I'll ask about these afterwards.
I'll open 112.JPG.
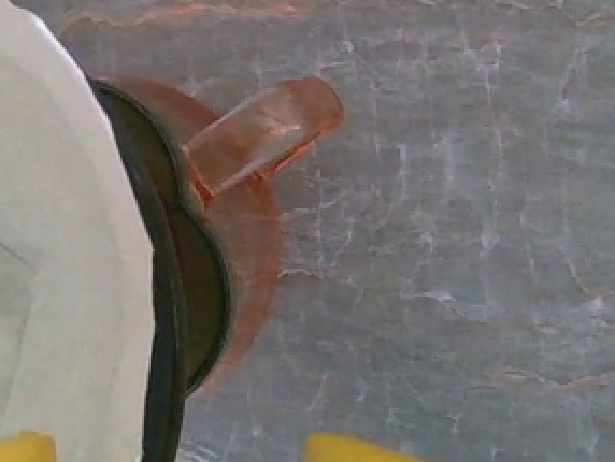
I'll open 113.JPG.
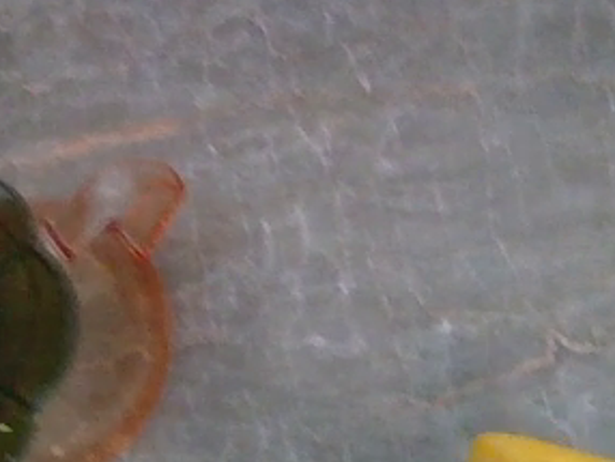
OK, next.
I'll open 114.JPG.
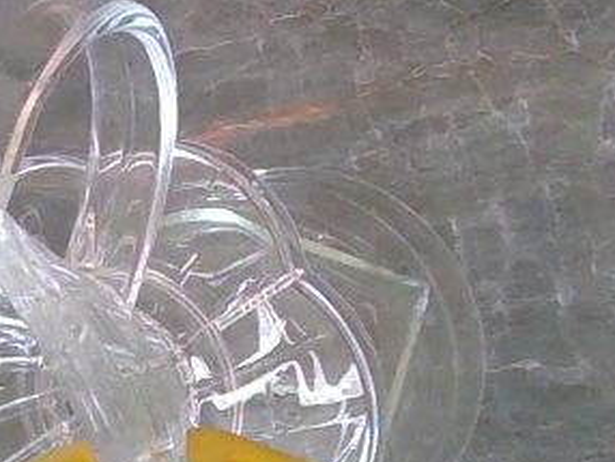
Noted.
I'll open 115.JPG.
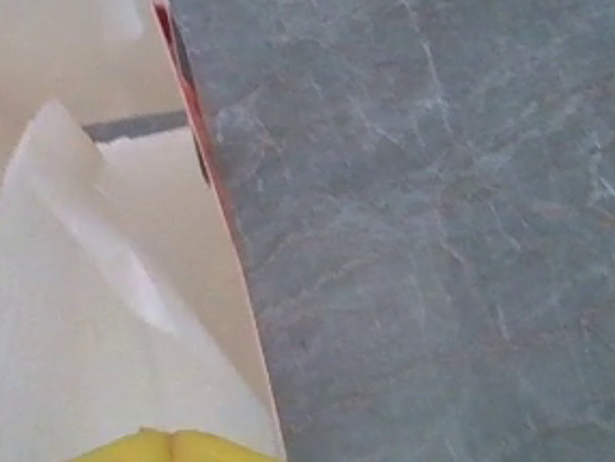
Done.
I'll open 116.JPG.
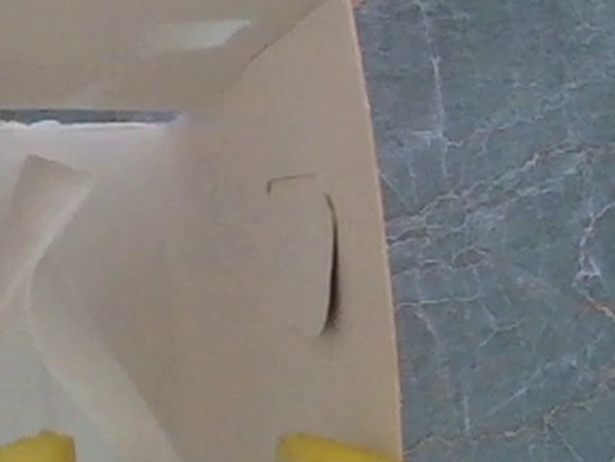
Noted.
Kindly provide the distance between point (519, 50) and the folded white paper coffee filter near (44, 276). It comes to 14.8 cm.
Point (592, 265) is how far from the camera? It's 25.6 cm away.
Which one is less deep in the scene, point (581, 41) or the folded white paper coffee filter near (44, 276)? The folded white paper coffee filter near (44, 276), it seems.
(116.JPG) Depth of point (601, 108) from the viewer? 26.0 cm, roughly.
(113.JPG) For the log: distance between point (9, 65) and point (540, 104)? Around 20.9 cm.
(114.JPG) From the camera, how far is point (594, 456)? Approximately 25.4 cm.
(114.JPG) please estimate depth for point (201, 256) That's 27.6 cm.
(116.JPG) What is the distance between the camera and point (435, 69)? 23.5 cm from the camera.
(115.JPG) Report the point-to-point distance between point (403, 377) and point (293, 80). About 10.1 cm, straight-line.
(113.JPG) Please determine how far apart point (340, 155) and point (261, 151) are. Roughly 3.0 cm.
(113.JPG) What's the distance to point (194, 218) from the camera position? Approximately 31.5 cm.
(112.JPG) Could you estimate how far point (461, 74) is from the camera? 26.0 cm, roughly.
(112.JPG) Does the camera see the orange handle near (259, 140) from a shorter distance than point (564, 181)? Yes.
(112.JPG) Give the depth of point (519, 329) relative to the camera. 26.4 cm from the camera.
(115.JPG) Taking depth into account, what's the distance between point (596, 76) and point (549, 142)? roughly 3.0 cm
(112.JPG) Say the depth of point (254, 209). 26.3 cm.
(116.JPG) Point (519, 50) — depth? Around 24.8 cm.
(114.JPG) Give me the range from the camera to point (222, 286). 27.4 cm from the camera.
